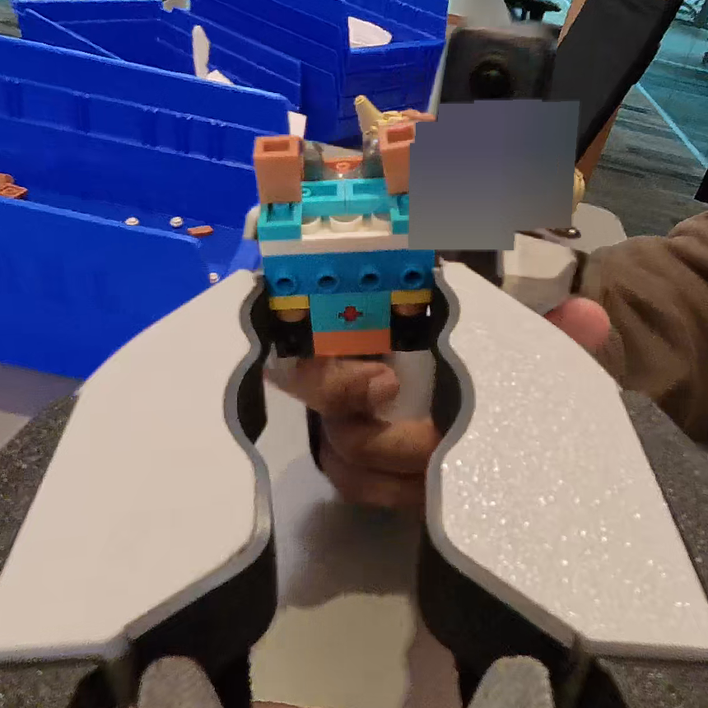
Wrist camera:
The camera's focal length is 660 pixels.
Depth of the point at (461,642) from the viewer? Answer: roughly 3.0 in
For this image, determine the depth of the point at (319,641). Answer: roughly 10.2 in
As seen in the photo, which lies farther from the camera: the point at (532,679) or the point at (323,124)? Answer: the point at (323,124)
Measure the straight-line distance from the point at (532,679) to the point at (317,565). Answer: roughly 9.2 in
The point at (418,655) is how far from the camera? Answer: roughly 10.3 in
